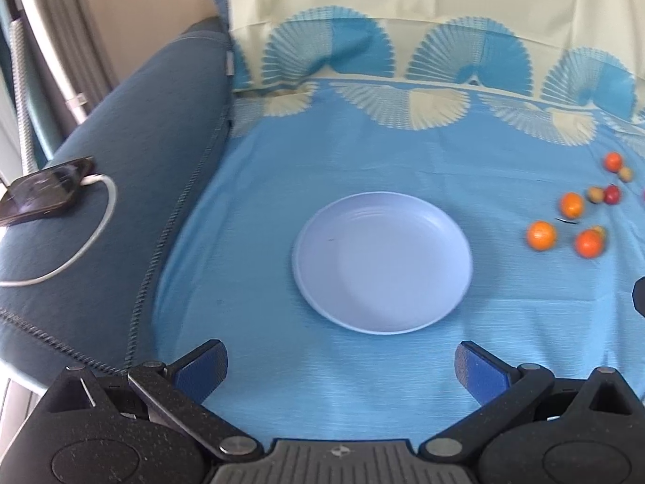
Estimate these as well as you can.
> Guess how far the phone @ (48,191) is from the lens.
I'd say 26.7 cm.
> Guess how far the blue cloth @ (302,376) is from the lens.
I'd say 32.9 cm.
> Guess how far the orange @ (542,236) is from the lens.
I'd say 38.8 cm.
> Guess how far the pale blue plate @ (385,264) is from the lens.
I'd say 39.9 cm.
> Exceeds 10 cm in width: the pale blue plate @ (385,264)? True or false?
True
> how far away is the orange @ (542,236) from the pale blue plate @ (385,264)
Straight line: 20.3 cm.
